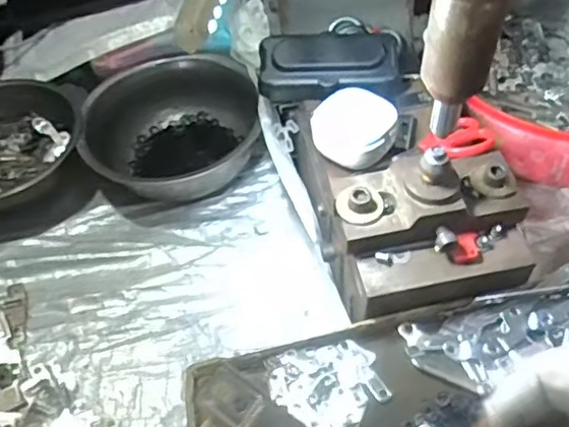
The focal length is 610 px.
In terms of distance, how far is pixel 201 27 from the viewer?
0.592 m

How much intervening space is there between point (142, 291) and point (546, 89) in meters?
0.444

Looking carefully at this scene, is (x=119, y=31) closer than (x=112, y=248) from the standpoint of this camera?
No

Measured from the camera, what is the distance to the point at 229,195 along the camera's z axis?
1.831 ft

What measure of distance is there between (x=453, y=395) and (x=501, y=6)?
0.218m

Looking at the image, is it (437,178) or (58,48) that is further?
(58,48)

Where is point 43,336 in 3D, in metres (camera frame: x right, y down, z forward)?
(-0.182, 0.093, 0.475)

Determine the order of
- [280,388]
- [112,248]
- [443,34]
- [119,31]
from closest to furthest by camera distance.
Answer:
[443,34] < [280,388] < [112,248] < [119,31]

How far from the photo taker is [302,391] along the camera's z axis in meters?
0.363

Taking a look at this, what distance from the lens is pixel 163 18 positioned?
1.939 feet

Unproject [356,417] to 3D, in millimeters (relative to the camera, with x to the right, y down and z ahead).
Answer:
(42, 119, 356)

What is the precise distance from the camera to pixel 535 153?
524 mm

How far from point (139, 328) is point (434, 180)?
0.836ft

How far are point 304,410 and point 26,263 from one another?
0.915 ft

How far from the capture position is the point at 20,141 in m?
0.574

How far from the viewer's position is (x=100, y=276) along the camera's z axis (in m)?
0.506

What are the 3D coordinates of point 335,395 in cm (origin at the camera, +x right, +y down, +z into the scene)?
(3.1, 10.8, 36.3)

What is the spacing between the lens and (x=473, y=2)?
263 millimetres

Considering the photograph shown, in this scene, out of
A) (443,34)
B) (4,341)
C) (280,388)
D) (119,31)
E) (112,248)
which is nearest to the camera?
(443,34)

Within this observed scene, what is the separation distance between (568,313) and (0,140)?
0.499m

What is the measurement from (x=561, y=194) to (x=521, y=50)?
7.36 inches

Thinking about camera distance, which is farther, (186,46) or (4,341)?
(186,46)

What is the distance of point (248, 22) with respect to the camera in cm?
58.7
